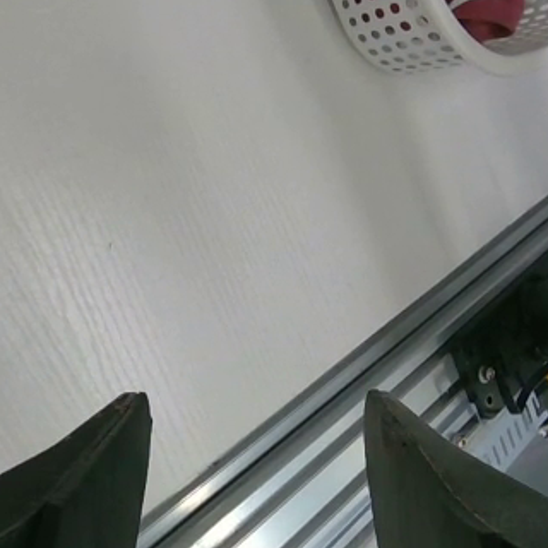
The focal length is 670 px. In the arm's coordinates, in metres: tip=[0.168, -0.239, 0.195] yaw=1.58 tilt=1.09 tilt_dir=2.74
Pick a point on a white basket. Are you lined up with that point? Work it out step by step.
White basket: pixel (399, 21)
Spot straight below the gripper: (12, 392)
Error right in the picture ≈ 0.191 m
Error up in the picture ≈ 0.205 m
Picture right, in the arm's axes = (cos(yaw), sin(yaw)) = (cos(1.58), sin(1.58)) = (-0.009, 1.000)
Picture up, in the arm's axes = (-sin(yaw), cos(yaw)) = (-1.000, -0.009)
Move = error right * picture right + error up * picture up = 0.191 * (-0.009, 1.000) + 0.205 * (-1.000, -0.009) = (-0.207, 0.189) m
New position = tip + move = (0.168, -0.239) + (-0.207, 0.189) = (-0.039, -0.050) m
Distance to move = sqrt((-0.207)^2 + 0.189^2) = 0.280 m
Lined up (within 0.02 m)? 0.280 >= 0.02, so no
